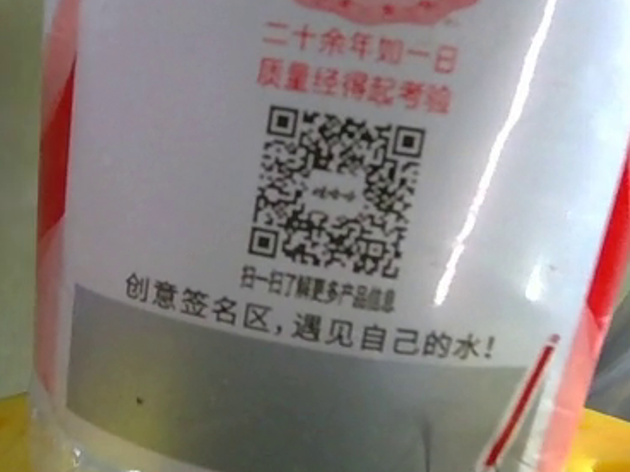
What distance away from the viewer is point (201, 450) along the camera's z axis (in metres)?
0.058

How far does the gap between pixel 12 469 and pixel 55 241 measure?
0.027 meters

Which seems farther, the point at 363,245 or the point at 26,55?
the point at 26,55

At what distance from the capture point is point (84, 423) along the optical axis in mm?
63

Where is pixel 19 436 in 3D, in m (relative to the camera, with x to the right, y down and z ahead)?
(-0.033, 0.022, 0.075)

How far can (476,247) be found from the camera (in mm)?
54

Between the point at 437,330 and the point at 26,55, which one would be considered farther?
the point at 26,55

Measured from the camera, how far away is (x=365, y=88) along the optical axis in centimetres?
5.0

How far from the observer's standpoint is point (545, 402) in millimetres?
63

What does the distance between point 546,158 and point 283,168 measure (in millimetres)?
21

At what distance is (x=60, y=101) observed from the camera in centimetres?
5.8

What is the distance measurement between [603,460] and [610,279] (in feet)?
0.076

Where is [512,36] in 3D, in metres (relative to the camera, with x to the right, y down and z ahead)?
(0.015, -0.015, 0.050)

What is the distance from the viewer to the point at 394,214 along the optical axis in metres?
0.053

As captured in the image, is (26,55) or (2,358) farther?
(2,358)

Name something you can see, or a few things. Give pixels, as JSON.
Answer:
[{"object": "clear plastic bottle", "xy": [310, 187]}]

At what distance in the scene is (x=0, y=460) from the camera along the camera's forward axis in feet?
0.230
